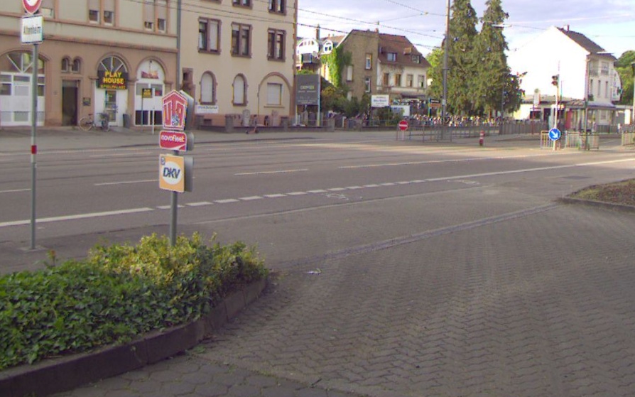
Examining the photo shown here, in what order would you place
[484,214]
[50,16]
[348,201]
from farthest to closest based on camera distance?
1. [50,16]
2. [348,201]
3. [484,214]

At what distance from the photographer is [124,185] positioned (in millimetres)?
14611

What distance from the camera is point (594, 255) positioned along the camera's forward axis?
851cm

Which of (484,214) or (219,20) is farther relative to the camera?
(219,20)

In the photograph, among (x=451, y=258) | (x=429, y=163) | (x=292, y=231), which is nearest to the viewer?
(x=451, y=258)

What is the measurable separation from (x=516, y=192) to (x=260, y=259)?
9105 mm

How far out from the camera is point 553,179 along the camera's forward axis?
61.1 feet

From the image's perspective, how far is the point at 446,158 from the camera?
983 inches

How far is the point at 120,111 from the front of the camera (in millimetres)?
40727

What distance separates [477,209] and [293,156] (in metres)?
11.3

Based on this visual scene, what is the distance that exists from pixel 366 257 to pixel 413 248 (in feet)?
3.01

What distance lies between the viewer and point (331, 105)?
65.0 metres

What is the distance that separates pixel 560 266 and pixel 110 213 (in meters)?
6.95

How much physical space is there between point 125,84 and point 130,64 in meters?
1.19

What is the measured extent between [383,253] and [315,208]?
4.11 m

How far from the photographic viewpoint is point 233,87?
48.5 meters

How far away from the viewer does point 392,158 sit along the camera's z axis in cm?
2412

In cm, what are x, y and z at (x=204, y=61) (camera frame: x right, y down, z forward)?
(-756, -878, 4573)

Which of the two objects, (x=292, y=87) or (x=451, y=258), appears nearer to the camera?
(x=451, y=258)

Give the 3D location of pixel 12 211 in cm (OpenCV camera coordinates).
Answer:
(-489, 20, 1092)

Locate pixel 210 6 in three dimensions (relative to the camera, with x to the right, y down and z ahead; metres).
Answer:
(-7.17, -12.35, 45.58)

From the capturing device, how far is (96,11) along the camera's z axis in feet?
127

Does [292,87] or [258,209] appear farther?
[292,87]
